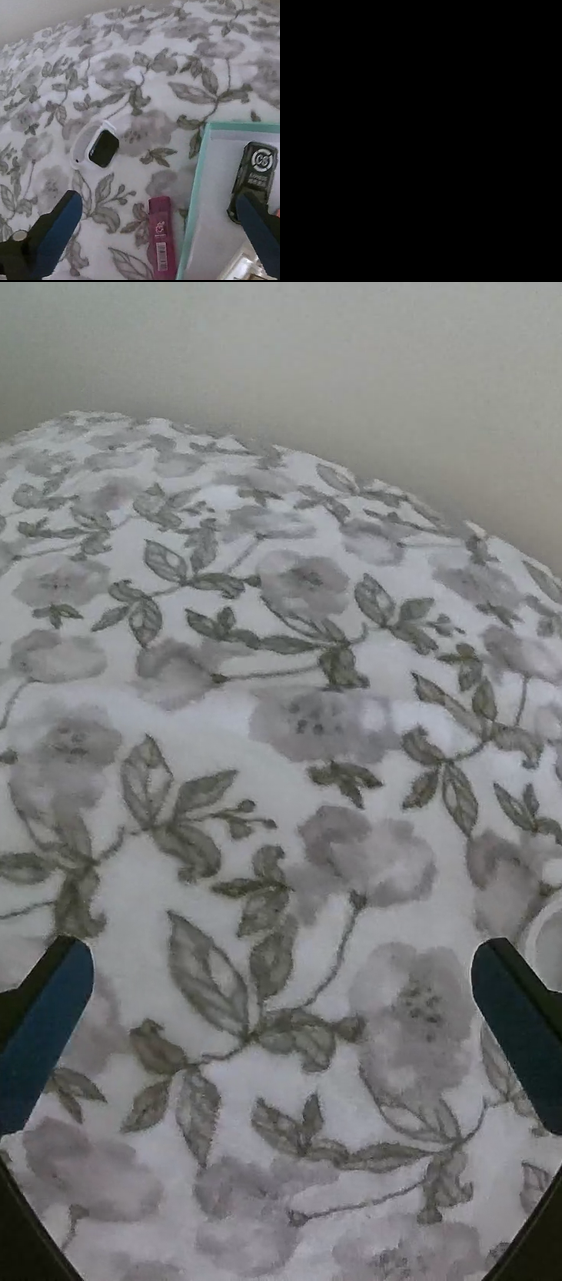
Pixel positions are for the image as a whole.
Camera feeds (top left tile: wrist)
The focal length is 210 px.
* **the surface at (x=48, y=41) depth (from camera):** 17.0 inches
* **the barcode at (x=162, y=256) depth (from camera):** 6.4 inches
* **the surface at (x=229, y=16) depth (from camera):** 10.8 inches
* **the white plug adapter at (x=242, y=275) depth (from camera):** 4.1 inches
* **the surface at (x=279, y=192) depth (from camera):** 6.0 inches
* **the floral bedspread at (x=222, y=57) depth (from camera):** 9.4 inches
